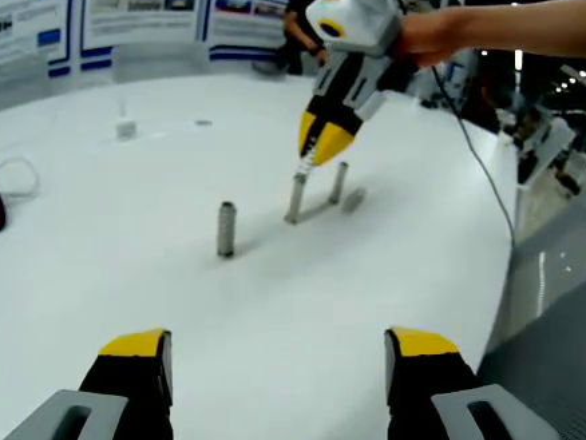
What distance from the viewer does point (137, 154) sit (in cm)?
39.6

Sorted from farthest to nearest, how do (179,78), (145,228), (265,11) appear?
(265,11), (179,78), (145,228)

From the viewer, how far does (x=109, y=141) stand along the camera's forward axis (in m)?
0.42

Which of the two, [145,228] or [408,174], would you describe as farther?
[408,174]

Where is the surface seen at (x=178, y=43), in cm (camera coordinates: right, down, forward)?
(-45.0, -70.3, 90.8)

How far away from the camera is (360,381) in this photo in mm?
184

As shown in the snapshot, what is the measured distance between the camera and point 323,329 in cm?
21.8

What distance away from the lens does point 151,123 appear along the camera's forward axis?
51.1 cm

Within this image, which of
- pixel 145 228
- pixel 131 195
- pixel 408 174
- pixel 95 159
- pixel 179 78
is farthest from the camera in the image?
pixel 179 78

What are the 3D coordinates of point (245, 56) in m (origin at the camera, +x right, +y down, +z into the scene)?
(-0.423, -1.506, 2.290)

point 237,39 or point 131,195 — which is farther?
point 237,39

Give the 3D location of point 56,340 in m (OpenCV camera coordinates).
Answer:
(-0.177, 0.098, 0.147)

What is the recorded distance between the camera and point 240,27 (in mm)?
2057

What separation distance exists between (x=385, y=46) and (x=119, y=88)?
0.90 m

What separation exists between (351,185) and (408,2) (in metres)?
4.00

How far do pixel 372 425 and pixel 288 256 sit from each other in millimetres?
178

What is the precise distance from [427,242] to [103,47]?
2201 mm

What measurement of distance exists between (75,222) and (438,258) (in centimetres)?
42.9

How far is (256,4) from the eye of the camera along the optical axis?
1996 millimetres

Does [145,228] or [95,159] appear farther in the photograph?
[95,159]

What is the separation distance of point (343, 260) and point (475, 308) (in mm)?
165

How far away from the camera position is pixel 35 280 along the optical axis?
178mm

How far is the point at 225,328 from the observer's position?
0.20 metres
